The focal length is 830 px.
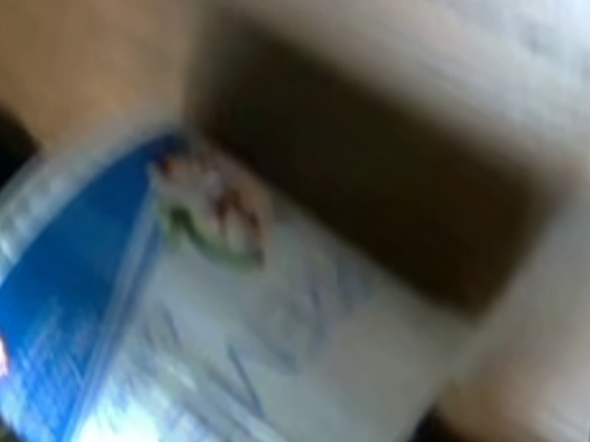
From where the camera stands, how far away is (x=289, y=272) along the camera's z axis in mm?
153

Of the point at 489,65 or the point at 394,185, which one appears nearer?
the point at 489,65

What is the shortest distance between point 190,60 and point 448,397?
0.101 metres

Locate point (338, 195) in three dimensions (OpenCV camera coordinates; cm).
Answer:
(0.9, -0.6, 18.5)

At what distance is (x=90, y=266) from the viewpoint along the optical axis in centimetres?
14.8

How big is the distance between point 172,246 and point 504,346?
0.077m

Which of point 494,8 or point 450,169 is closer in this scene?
point 494,8

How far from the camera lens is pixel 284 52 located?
0.545 ft

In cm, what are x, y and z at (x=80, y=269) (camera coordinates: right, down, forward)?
(-3.9, 0.9, 14.8)

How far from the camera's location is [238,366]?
0.142 metres

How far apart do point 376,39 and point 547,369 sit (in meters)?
0.078

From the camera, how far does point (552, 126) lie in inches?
5.64

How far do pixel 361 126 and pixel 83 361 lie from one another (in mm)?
70

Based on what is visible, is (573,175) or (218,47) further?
(218,47)

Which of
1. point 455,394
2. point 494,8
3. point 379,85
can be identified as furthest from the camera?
point 455,394

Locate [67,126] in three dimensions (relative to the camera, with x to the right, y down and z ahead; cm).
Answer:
(-6.6, -2.7, 23.4)

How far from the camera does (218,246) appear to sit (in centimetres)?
15.2

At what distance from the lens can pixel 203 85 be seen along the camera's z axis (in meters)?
0.188

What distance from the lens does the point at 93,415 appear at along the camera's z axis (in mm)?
147

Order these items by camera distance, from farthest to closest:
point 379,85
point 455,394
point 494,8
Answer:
point 455,394
point 379,85
point 494,8

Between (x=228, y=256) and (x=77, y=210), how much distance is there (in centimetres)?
2.9

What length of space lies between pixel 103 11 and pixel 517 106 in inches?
3.90

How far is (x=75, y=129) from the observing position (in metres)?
0.233
